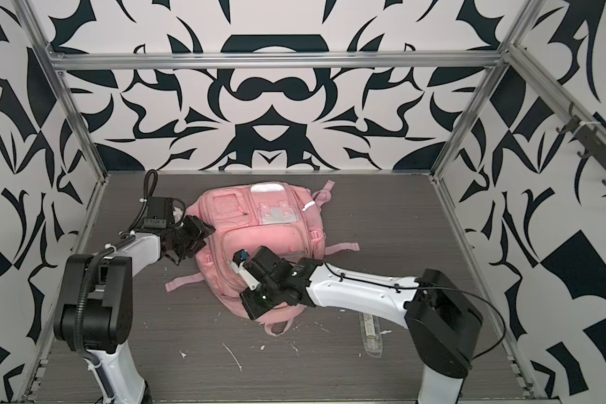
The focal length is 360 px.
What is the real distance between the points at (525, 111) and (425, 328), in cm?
74.4
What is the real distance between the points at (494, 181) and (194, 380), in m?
0.966
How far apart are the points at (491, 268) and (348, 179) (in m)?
0.500
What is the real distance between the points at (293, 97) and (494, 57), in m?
0.543
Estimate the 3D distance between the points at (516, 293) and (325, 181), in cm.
61.0
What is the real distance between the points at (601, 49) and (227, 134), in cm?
90.7
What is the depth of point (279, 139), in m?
1.185
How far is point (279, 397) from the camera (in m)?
0.797
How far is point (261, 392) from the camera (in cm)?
80.2
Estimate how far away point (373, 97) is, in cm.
107.5
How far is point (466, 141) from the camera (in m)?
1.139
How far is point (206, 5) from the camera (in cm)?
86.6
